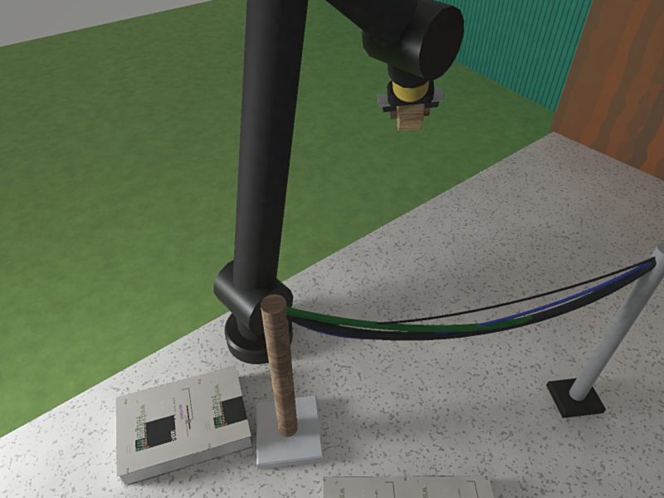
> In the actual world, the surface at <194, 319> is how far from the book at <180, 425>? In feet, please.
Best guess: 4.3 ft.
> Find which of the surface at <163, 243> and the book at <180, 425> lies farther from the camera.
Looks like the surface at <163, 243>.
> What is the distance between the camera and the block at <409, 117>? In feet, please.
The block at <409, 117> sits about 2.6 ft away.
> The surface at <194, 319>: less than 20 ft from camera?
Yes
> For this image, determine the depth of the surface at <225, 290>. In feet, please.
2.4 ft or so.
